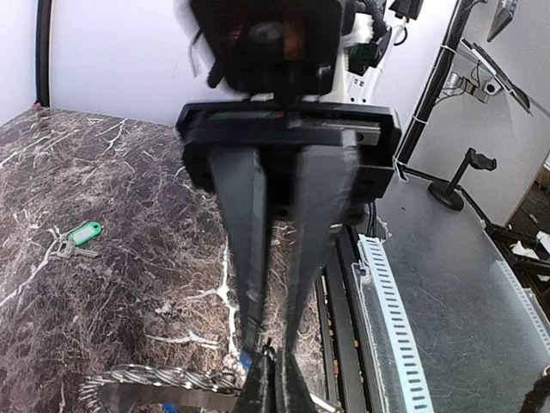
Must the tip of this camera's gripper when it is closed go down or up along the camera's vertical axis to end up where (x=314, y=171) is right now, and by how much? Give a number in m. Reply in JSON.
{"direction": "up", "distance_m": 0.068}

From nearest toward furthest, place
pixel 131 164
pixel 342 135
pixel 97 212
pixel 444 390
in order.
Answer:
1. pixel 342 135
2. pixel 444 390
3. pixel 97 212
4. pixel 131 164

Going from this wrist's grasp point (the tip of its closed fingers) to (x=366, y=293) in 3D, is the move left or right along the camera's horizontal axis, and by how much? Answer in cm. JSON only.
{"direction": "right", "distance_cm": 12.6}

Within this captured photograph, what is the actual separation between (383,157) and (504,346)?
436 millimetres

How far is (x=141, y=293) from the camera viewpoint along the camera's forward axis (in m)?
0.285

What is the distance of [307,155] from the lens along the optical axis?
0.115 m

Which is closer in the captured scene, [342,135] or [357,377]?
[342,135]

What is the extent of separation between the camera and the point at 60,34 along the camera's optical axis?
1.802 ft

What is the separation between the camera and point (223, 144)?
120 millimetres

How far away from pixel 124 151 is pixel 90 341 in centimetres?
37.1

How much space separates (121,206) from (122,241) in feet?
0.223

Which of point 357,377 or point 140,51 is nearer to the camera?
point 357,377

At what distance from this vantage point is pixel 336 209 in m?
0.111

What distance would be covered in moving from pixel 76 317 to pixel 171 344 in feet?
0.332

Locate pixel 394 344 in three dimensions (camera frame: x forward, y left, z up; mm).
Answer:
(301, -150, -161)

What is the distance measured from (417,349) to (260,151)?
1.055 feet

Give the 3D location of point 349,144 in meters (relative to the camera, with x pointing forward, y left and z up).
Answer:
(0.114, -0.033, 0.025)

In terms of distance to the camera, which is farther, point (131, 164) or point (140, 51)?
point (140, 51)

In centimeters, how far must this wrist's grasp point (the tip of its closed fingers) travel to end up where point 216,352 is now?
19.0

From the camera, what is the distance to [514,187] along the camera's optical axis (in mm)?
995

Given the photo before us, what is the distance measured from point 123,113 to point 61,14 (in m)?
0.341

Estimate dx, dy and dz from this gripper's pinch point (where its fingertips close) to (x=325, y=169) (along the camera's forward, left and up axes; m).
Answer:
(0.021, -0.020, 0.069)

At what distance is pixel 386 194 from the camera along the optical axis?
60.7 cm

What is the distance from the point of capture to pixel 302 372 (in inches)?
10.16

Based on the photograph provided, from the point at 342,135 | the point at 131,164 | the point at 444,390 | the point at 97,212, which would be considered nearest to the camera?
the point at 342,135

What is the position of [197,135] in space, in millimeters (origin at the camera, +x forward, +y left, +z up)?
(122, 30, 31)

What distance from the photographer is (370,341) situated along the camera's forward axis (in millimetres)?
301
